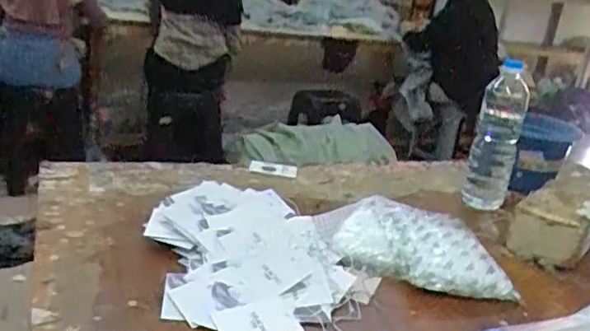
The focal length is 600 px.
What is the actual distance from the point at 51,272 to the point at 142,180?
34.8cm

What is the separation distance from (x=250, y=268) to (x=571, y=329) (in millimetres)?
374

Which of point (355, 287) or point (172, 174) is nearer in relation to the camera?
point (355, 287)

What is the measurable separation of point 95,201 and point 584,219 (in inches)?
29.01

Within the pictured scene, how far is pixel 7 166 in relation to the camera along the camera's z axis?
261.9 cm

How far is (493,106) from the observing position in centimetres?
104.8

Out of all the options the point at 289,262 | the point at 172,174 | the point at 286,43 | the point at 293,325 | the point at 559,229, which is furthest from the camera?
the point at 286,43

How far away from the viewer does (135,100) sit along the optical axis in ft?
9.009

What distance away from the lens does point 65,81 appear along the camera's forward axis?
2.552m

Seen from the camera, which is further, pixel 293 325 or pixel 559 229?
pixel 559 229

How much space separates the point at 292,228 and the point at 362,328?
172mm

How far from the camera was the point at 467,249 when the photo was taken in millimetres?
808

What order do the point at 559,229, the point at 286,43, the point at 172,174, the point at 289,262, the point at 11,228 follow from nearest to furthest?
the point at 289,262 → the point at 559,229 → the point at 172,174 → the point at 11,228 → the point at 286,43

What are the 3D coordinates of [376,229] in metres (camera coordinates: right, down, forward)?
(0.116, 0.091, 0.853)

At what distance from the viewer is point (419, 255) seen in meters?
0.814

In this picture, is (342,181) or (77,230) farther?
(342,181)

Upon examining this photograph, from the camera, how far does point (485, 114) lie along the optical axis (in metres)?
1.057

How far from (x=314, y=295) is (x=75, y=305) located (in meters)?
0.274

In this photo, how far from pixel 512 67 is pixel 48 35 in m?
1.666

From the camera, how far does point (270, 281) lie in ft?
2.369

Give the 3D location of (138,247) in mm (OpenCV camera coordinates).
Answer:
(-213, 111, 808)

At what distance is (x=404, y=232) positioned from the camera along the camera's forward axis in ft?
2.782

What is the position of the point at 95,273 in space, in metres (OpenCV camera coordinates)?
(-0.248, 0.135, 0.742)
